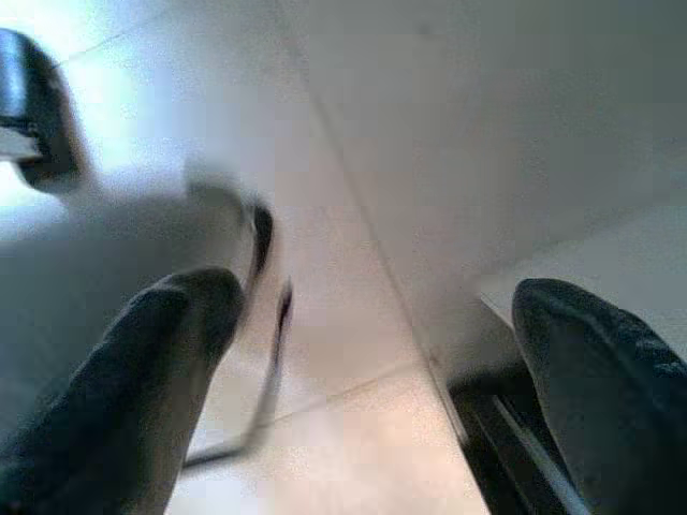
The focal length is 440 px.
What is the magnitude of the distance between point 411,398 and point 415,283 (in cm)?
18.8

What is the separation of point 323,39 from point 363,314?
382 millimetres

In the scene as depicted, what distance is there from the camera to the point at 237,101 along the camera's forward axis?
22.33 inches

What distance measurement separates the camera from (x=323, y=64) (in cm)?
56.5

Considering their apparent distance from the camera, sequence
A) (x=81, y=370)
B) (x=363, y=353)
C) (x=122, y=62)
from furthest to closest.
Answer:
(x=363, y=353) > (x=122, y=62) > (x=81, y=370)

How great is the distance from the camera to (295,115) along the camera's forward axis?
0.576m

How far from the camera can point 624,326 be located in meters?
0.070

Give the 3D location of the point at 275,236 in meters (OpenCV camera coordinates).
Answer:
(-0.095, -0.021, 0.605)

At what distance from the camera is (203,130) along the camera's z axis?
57.1 centimetres

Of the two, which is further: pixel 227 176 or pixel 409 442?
pixel 409 442

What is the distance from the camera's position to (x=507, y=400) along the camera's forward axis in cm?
62.5

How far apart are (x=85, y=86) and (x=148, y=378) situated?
0.619 metres

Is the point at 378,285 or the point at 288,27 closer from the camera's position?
the point at 288,27

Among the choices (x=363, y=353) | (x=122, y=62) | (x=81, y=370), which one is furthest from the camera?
(x=363, y=353)

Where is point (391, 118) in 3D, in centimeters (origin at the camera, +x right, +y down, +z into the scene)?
(6.4, -17.9, 58.5)

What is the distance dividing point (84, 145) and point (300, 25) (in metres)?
0.320

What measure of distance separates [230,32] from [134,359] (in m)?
0.581

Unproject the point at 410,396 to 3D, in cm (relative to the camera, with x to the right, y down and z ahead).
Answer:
(10.4, 22.7, 68.0)

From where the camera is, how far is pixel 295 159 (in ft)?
1.926

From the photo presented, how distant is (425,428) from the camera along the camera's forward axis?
27.32 inches

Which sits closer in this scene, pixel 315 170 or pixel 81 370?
pixel 81 370

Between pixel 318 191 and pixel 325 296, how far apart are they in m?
0.153

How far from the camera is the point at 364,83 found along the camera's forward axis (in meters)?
0.573
